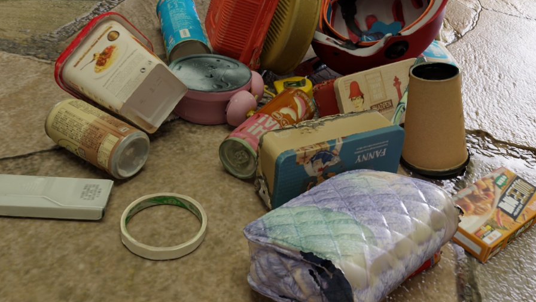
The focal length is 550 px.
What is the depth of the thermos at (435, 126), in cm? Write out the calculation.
Opposite edges: (441, 62), (432, 177)
True size across the view ≈ 14.8 cm
Size in the image = √((441 - 432)² + (177 - 62)²) = 115 px
Distance from the camera = focal length × true size / size in the image = 550 × 14.8 / 115 = 70.8 cm
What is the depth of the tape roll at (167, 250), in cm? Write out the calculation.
Opposite edges: (120, 225), (207, 225)
True size across the view ≈ 8.9 cm
Size in the image = 207 - 120 = 87 px
Distance from the camera = focal length × true size / size in the image = 550 × 8.9 / 87 = 56.3 cm
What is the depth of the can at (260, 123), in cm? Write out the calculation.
Opposite edges: (310, 82), (224, 168)
True size across the view ≈ 15.3 cm
Size in the image = √((310 - 224)² + (168 - 82)²) = 122 px
Distance from the camera = focal length × true size / size in the image = 550 × 15.3 / 122 = 69.0 cm
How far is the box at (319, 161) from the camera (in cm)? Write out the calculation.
Opposite edges: (256, 174), (403, 130)
True size across the view ≈ 17.8 cm
Size in the image = √((403 - 256)² + (174 - 130)²) = 153 px
Distance from the camera = focal length × true size / size in the image = 550 × 17.8 / 153 = 64.0 cm
